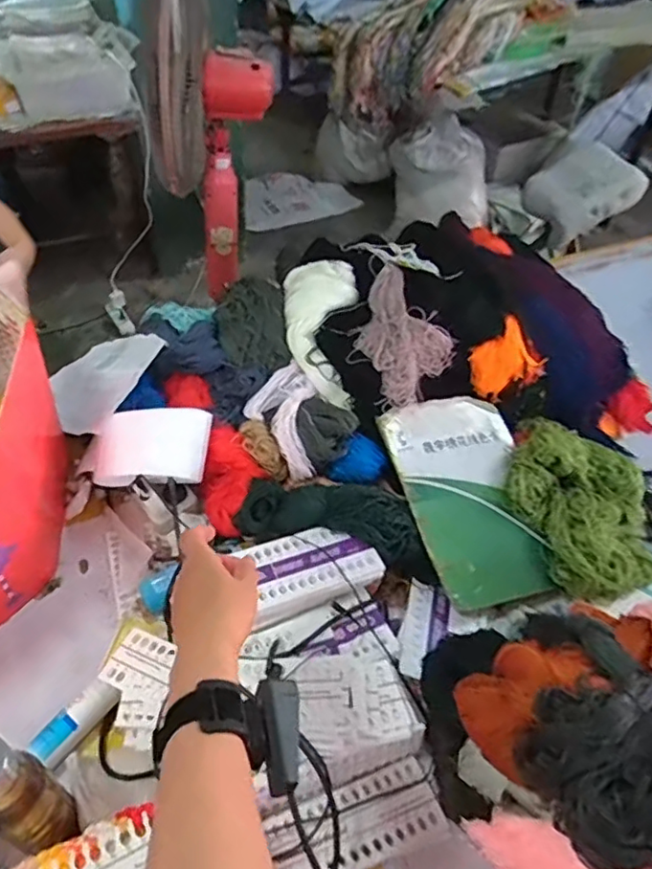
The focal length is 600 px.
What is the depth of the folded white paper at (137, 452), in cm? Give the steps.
Opposite edges: (82, 459), (207, 452)
Physical size ≈ 18.6 cm
Apparent size = sqrt((207 - 82)^2 + (459 - 452)^2) = 125 px
Depth = focal length * physical size / apparent size = 600 * 18.6 / 125 = 89.3 cm
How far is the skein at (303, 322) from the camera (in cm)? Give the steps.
Opposite edges: (328, 259), (328, 402)
Physical size ≈ 23.8 cm
Apparent size = 402 - 259 = 143 px
Depth = focal length * physical size / apparent size = 600 * 23.8 / 143 = 99.9 cm
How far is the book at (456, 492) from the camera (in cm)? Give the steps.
Opposite edges: (436, 400), (494, 607)
Physical size ≈ 30.7 cm
Apparent size = sqrt((494 - 436)^2 + (607 - 400)^2) = 215 px
Depth = focal length * physical size / apparent size = 600 * 30.7 / 215 = 85.7 cm
